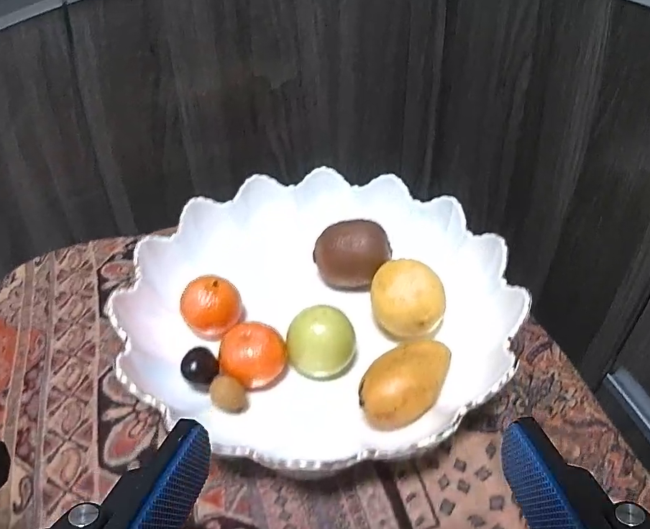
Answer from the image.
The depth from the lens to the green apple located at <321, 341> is 11.1 in.
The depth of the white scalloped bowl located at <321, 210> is 15.7 in.
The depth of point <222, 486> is 9.6 in.
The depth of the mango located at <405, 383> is 9.4 in.
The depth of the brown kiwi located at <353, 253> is 13.5 in.
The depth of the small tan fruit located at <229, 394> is 10.4 in.
